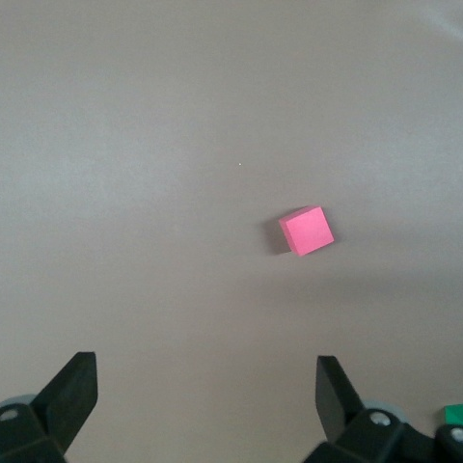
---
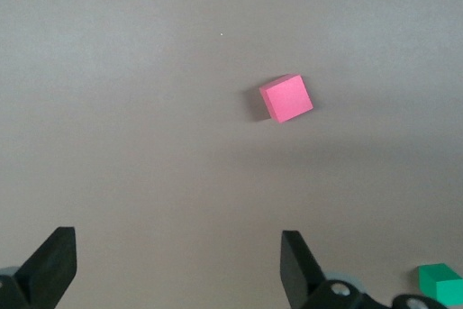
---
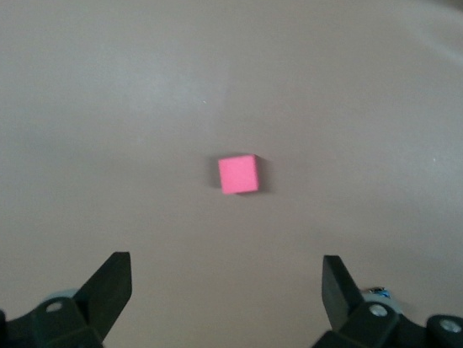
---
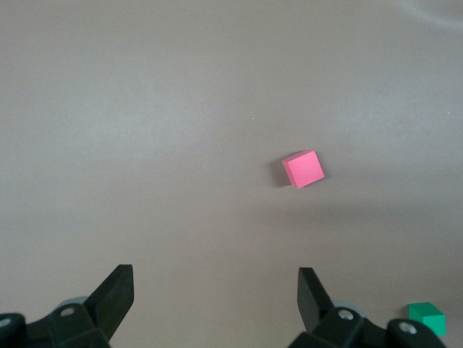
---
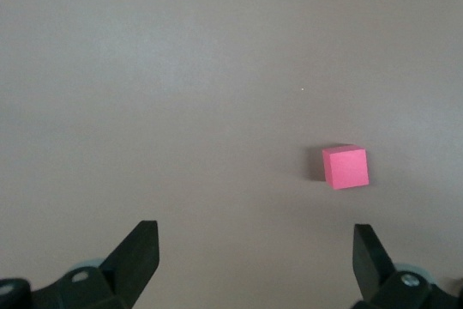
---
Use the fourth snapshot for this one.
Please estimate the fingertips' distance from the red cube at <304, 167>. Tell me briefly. Around 44.0 centimetres to the red cube at <304, 167>.
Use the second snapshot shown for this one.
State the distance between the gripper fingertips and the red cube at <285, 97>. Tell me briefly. 42.9 centimetres.
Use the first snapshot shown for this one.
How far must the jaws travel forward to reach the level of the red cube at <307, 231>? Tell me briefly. 41.8 centimetres ahead.
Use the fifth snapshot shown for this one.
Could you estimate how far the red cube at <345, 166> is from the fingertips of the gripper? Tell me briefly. About 39.5 centimetres straight-line.
